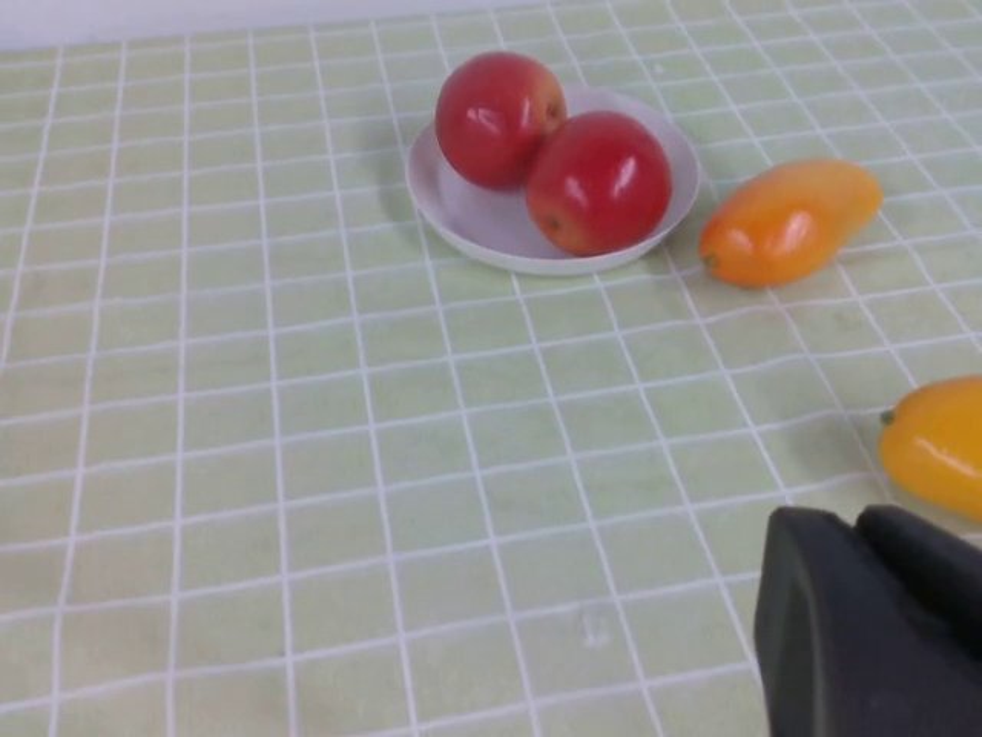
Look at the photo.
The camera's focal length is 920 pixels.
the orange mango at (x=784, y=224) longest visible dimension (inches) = 4
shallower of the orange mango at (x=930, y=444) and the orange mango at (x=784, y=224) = orange mango at (x=930, y=444)
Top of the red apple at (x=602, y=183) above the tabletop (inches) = 3
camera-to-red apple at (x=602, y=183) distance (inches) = 20
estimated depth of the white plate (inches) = 22
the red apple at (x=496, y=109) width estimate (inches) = 3
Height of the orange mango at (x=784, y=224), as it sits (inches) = 2
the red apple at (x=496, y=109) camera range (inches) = 21
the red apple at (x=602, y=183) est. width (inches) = 3
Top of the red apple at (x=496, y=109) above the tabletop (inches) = 3
